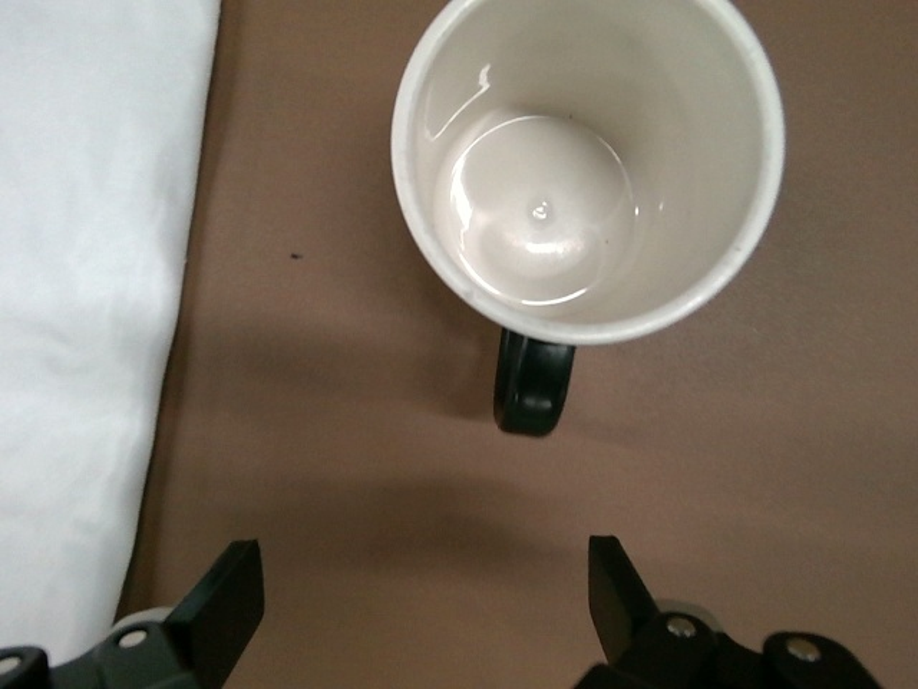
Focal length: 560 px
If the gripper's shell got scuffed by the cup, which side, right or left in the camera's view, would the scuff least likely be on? Left
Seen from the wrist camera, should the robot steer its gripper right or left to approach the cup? Right
